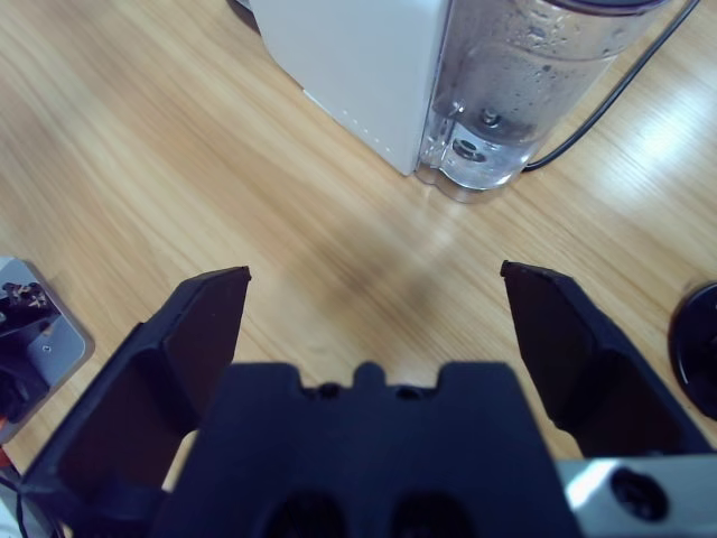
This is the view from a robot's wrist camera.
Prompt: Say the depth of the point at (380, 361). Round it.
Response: Approximately 25cm.

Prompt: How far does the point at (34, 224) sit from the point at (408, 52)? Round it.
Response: Approximately 34cm.

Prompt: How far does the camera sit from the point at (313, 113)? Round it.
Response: Approximately 30cm.

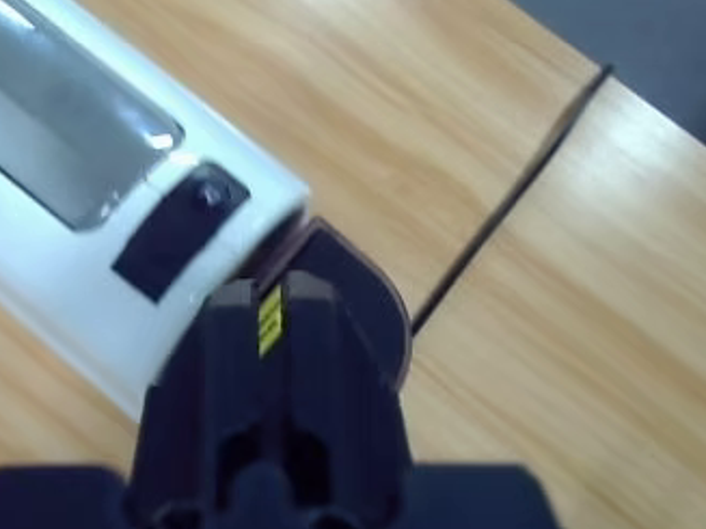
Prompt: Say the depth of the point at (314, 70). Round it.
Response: Approximately 49cm.

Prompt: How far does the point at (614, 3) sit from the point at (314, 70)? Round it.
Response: Approximately 132cm.

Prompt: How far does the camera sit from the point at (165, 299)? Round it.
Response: Approximately 19cm.

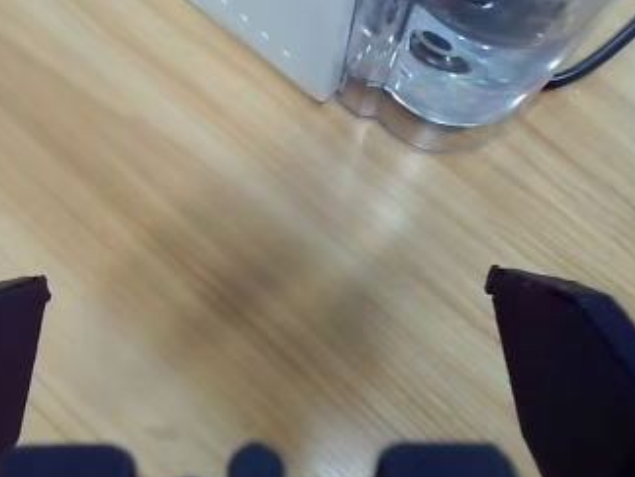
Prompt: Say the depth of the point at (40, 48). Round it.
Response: Approximately 27cm.

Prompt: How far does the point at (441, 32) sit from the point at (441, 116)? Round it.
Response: Approximately 5cm.

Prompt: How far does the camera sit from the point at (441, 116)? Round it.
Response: Approximately 25cm.

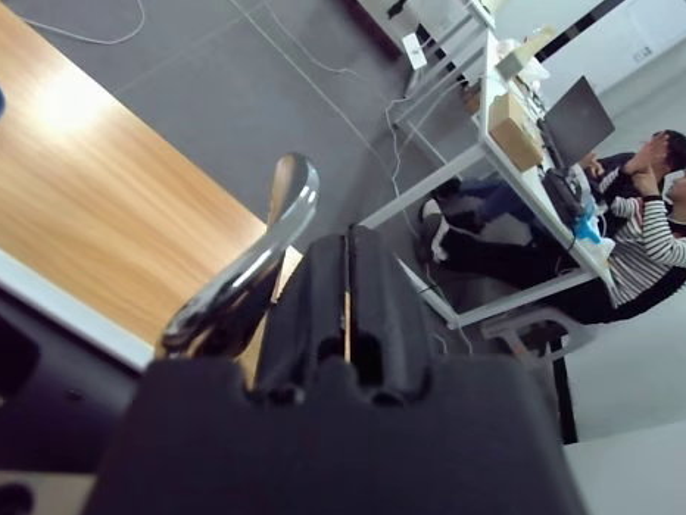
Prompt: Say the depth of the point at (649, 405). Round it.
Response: Approximately 223cm.

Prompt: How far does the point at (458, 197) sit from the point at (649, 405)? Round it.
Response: Approximately 143cm.

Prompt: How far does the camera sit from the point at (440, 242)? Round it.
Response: Approximately 223cm.

